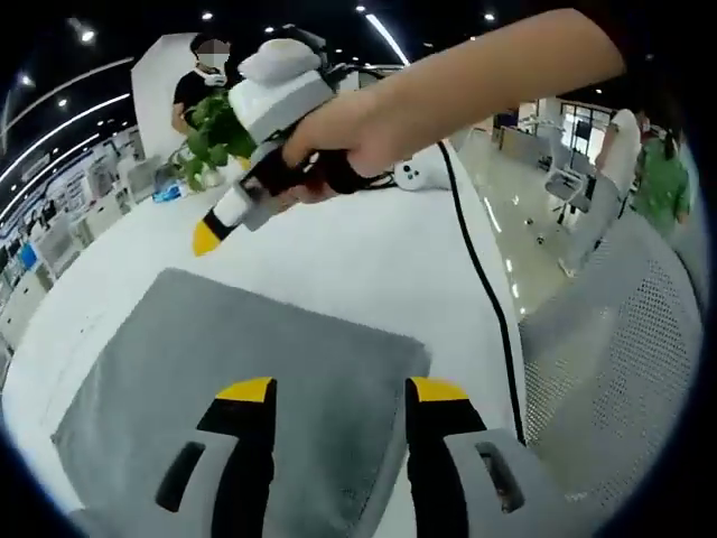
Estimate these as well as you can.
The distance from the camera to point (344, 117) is 5 in.
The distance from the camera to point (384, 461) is 5 in.
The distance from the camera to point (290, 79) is 5 in.
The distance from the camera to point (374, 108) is 5 in.
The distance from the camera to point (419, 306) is 9 in.
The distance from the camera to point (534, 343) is 7 in.
